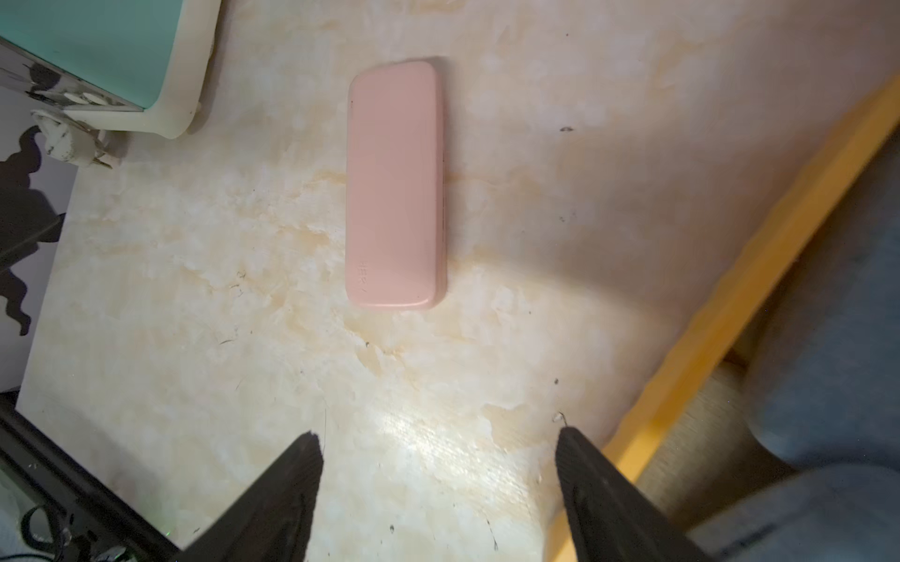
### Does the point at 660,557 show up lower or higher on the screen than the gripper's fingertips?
lower

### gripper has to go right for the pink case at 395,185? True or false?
false

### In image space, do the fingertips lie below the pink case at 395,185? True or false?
true

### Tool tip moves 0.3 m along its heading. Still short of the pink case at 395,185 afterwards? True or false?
false

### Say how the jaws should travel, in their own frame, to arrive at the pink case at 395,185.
left: 0.033 m, up: 0.041 m and forward: 0.156 m

